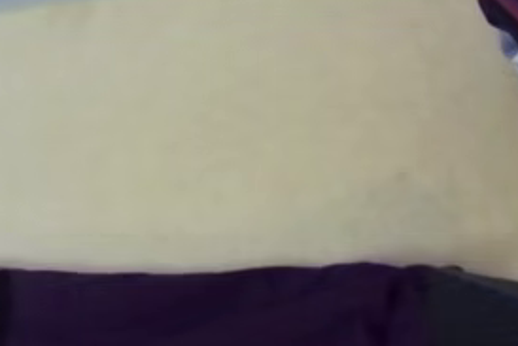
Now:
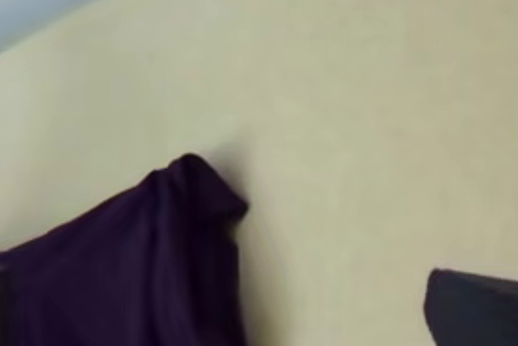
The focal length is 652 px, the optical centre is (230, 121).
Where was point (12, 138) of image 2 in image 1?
out of view
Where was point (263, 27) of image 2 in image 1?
[118, 114]
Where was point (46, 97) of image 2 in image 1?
out of view
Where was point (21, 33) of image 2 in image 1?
out of view
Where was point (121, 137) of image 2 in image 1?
out of view
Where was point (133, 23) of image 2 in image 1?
out of view
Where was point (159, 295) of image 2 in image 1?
out of view
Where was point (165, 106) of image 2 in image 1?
out of view
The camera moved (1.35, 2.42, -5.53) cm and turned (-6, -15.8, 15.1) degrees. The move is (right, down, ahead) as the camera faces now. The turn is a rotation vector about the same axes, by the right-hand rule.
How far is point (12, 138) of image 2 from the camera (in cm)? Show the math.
Match in image 1: out of view, so can't triangulate
Depth: about 64.2 cm
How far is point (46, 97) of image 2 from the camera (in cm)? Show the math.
Match in image 1: out of view, so can't triangulate
Depth: about 62.3 cm
